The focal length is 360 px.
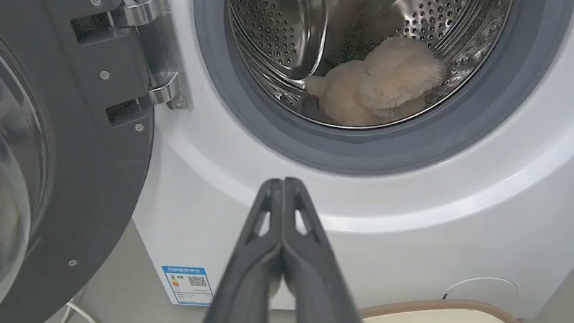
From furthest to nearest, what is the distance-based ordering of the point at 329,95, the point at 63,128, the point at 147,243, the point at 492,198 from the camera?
the point at 329,95, the point at 147,243, the point at 492,198, the point at 63,128

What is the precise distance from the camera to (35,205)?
11.68 inches

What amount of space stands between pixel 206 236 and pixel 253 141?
0.543 feet

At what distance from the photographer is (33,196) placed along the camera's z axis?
29.1 centimetres

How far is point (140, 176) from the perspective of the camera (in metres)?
0.354

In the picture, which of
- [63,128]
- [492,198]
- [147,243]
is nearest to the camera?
[63,128]

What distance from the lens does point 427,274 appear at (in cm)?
49.9

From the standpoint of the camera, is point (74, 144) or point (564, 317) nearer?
point (74, 144)

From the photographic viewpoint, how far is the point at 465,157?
39.9 centimetres

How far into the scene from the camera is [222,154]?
1.399ft

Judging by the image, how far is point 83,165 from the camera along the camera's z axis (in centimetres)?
31.4

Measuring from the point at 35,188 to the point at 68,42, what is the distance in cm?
12.3

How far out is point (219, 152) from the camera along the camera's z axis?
424 mm

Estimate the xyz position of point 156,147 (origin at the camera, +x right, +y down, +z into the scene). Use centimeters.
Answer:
(-15.0, -1.5, 40.3)

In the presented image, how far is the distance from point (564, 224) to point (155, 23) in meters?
0.513

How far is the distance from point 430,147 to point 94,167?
13.51 inches

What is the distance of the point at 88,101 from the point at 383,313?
1.365ft

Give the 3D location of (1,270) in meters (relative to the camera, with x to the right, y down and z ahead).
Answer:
(-0.209, 0.080, 0.254)

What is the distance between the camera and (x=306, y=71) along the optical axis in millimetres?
744

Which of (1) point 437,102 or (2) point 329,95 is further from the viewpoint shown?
(2) point 329,95

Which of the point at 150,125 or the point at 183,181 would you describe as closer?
the point at 150,125

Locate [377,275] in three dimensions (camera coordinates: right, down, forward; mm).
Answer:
(129, 166, 508)

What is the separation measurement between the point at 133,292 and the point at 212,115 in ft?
1.501
